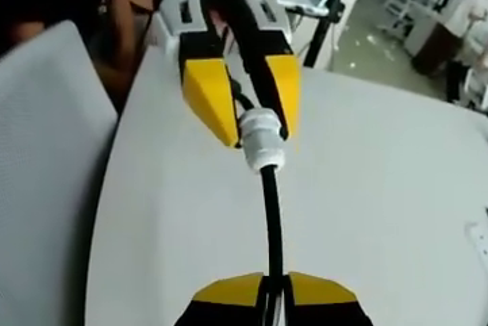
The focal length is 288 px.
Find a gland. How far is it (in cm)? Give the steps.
Pixel: (262, 140)
Opposite edges: (239, 142), (281, 135)
Apparent size = √((281 - 239)² + (142 - 135)²) = 43 px
Physical size ≈ 1.8 cm
Depth = focal length × physical size / apparent size = 288 × 1.8 / 43 = 12.1 cm
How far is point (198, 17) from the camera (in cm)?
14.9
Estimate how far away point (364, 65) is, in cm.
290.3
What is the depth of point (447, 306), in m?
0.291
